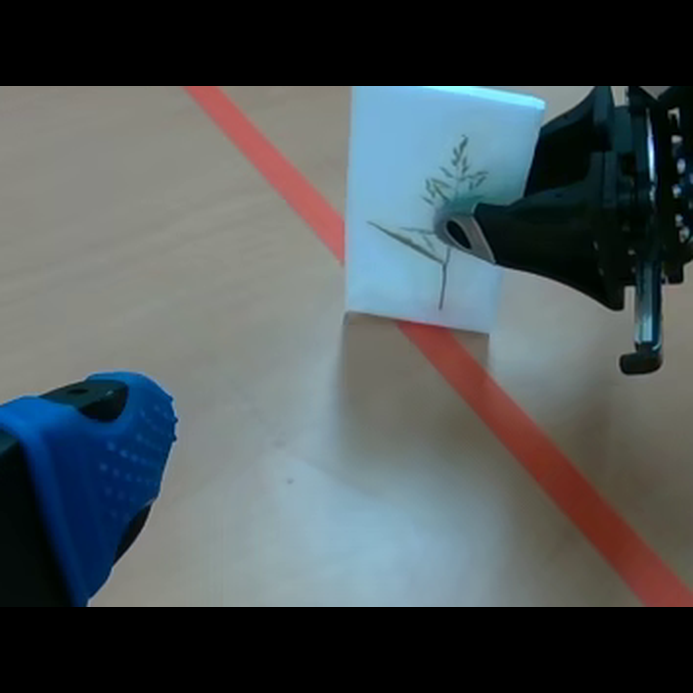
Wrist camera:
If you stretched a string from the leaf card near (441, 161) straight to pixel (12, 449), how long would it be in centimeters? About 25.6 centimeters.
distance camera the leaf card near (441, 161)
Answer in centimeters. About 31.6 centimeters.
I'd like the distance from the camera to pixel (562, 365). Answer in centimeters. About 38.1 centimeters.
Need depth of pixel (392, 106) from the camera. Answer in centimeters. About 30.3 centimeters.
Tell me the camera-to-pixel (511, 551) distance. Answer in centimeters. About 31.8 centimeters.
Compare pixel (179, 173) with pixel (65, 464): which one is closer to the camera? Pixel (65, 464).
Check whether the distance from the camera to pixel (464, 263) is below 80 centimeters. Yes.
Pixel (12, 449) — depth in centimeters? About 8.8 centimeters.
